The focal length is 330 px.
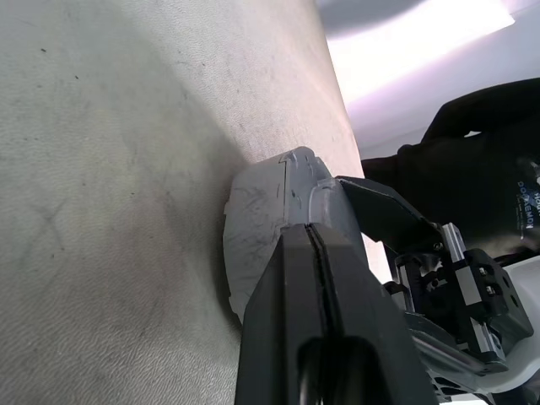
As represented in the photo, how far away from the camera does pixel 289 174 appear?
0.408ft

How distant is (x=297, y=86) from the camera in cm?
32.5

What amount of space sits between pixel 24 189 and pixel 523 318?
0.191 m

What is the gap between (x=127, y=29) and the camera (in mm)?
117

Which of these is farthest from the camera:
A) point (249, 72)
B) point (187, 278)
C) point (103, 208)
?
point (249, 72)

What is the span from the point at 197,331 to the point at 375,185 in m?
0.116

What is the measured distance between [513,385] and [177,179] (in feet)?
0.554

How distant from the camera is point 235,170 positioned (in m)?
0.160

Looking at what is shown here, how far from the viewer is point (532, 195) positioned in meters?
0.705

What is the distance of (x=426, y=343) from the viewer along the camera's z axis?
12.8 cm

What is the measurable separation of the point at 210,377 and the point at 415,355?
0.070 m

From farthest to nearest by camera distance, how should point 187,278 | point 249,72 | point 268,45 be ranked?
1. point 268,45
2. point 249,72
3. point 187,278

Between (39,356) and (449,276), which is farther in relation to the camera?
(449,276)

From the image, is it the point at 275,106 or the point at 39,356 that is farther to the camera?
the point at 275,106

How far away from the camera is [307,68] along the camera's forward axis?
0.426 m

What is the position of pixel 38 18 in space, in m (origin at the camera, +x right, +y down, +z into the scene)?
(-0.060, -0.048, 0.086)

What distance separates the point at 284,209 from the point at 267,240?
0.012 meters

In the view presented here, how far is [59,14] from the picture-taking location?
9.2cm

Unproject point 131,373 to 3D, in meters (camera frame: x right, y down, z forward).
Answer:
(-0.034, 0.042, 0.081)

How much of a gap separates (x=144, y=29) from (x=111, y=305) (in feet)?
0.337

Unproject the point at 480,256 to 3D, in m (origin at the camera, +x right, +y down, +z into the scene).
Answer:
(0.105, 0.026, 0.164)

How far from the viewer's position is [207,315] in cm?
11.2

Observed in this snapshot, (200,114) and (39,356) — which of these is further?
(200,114)
